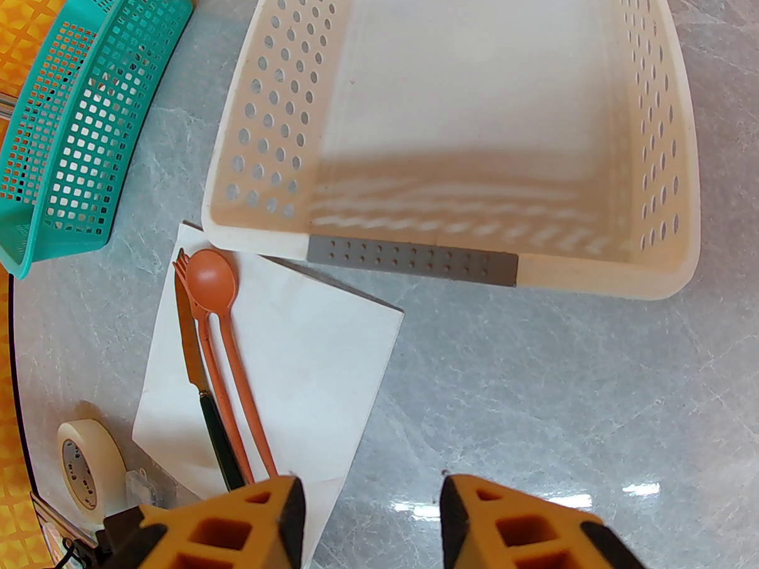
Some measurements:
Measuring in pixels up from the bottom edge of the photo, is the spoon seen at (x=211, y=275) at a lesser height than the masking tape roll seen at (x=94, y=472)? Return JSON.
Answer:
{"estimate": "no"}
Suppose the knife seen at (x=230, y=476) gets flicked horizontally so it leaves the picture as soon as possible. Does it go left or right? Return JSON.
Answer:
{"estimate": "left"}
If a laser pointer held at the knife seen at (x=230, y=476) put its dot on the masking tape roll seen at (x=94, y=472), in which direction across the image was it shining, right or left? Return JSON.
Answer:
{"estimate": "left"}
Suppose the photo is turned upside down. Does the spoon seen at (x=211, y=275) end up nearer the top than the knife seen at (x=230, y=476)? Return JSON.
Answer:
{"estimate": "no"}
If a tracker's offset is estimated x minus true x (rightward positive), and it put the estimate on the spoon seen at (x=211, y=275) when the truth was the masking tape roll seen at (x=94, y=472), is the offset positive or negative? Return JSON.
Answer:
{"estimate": "positive"}
